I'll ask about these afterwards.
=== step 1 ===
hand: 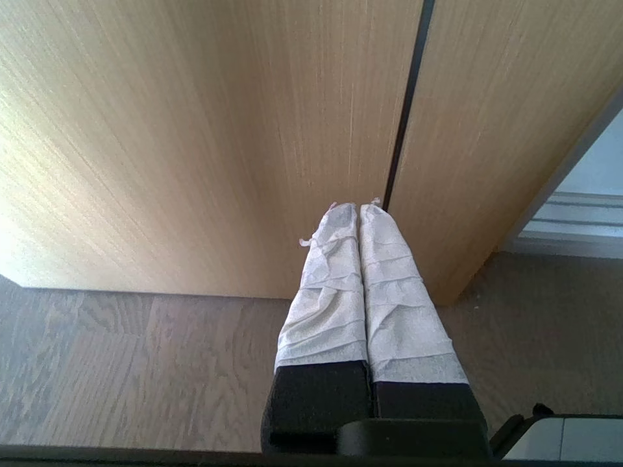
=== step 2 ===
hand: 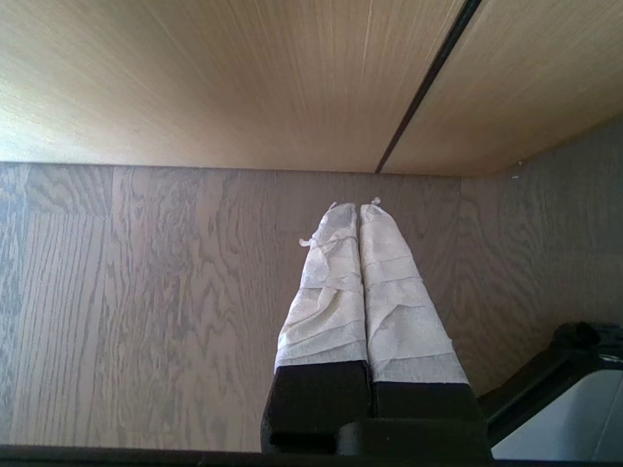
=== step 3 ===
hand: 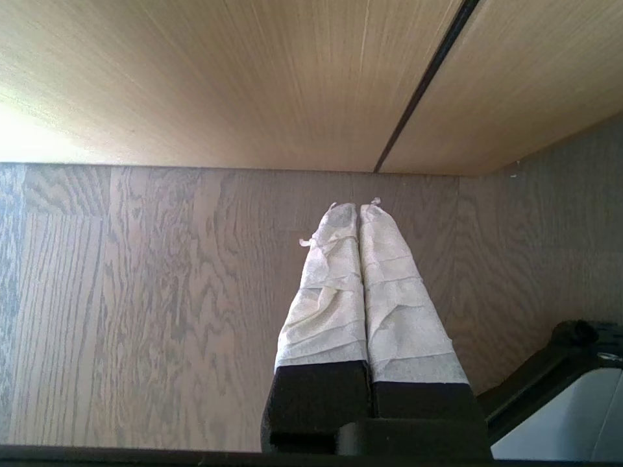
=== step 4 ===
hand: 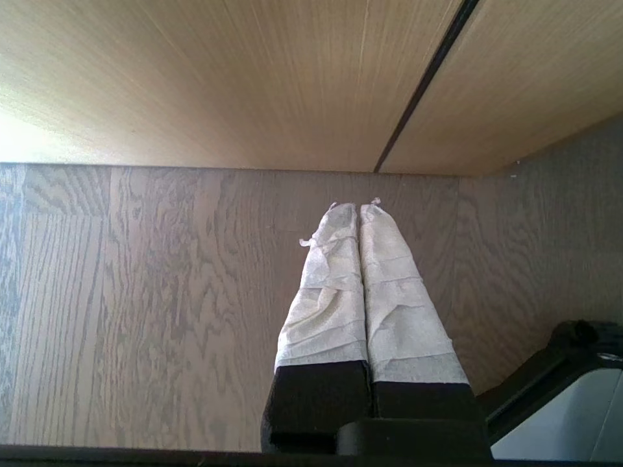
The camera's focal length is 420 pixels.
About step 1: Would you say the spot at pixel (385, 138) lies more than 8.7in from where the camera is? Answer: Yes
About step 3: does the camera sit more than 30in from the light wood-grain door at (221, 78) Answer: No
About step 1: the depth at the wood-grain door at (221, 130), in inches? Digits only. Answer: 15.0
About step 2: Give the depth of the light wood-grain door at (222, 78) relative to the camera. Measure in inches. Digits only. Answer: 11.0
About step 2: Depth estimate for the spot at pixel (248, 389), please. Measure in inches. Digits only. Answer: 24.1
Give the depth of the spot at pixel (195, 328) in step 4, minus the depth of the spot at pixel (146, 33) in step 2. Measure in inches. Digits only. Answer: 15.6
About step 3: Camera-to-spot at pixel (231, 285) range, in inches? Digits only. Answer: 24.4
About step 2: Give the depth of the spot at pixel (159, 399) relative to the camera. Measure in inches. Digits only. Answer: 24.3
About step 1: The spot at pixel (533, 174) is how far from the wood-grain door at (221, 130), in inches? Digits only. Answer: 12.0
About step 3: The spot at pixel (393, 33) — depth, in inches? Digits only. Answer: 8.6
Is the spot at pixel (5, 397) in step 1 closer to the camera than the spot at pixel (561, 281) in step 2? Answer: No
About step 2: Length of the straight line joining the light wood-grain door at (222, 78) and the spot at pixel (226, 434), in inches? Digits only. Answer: 20.6
